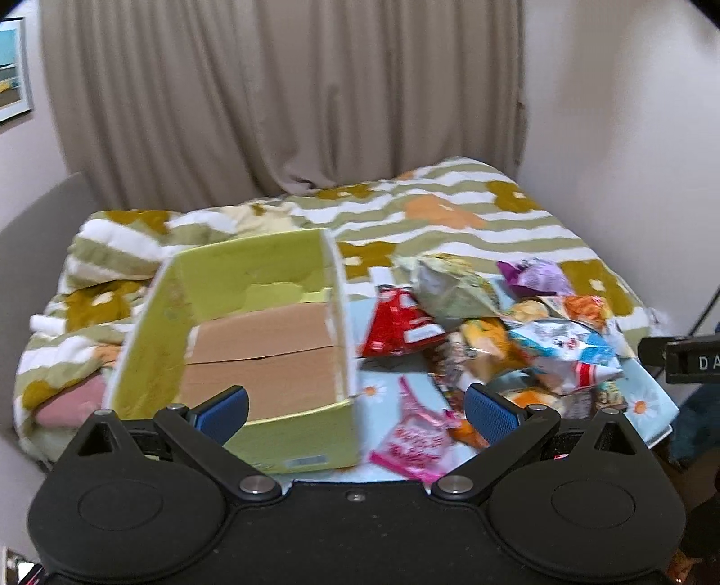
The depth of the point at (385, 333) is 43.4 cm.
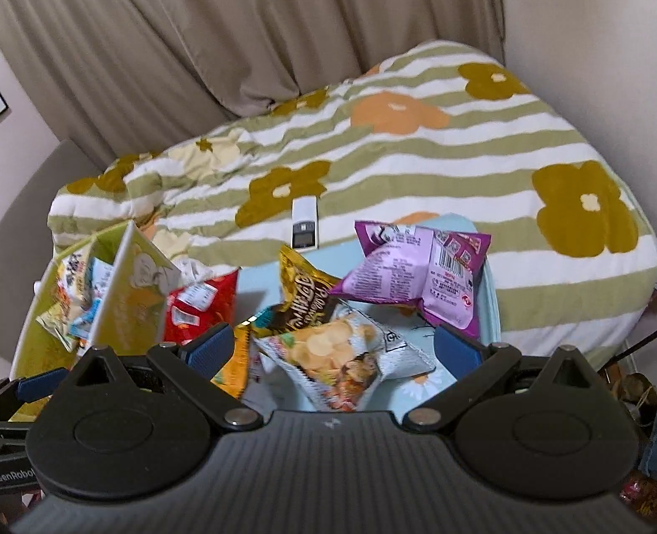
The depth of the point at (251, 152) is 96.0 cm.
